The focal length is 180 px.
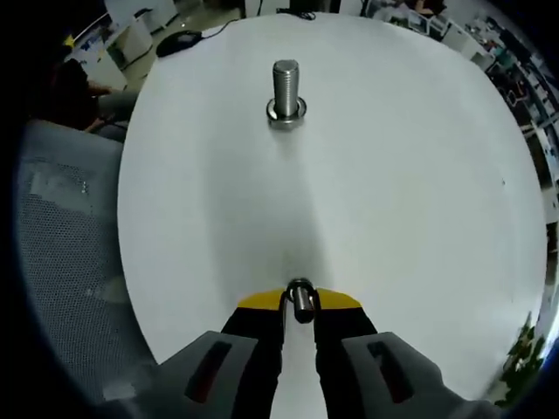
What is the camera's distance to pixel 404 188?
0.505 feet

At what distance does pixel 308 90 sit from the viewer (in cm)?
17.5

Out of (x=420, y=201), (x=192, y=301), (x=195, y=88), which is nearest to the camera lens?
(x=192, y=301)

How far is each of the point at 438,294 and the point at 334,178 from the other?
166mm

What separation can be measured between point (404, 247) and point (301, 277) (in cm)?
9.6

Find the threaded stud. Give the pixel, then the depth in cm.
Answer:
(286, 85), 11.5 cm

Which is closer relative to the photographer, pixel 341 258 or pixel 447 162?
pixel 341 258

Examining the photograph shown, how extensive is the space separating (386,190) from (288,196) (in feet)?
0.292

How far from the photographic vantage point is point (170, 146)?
0.160m

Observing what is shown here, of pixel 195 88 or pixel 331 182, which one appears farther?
pixel 195 88

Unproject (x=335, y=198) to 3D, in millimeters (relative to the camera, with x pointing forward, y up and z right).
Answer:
(151, 8, 35)

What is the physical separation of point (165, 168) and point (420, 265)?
0.272m

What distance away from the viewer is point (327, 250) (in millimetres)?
142

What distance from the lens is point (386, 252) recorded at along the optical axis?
0.142m

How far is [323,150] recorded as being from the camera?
0.159 metres

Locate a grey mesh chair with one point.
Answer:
[61, 262]

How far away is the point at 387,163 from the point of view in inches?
6.24

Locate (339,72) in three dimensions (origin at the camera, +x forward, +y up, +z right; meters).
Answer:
(0.184, 0.173, 0.059)

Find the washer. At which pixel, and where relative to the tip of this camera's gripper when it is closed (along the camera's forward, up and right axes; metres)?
[301,299], offset (-0.018, -0.004, -0.006)

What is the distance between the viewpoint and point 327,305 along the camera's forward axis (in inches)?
3.33
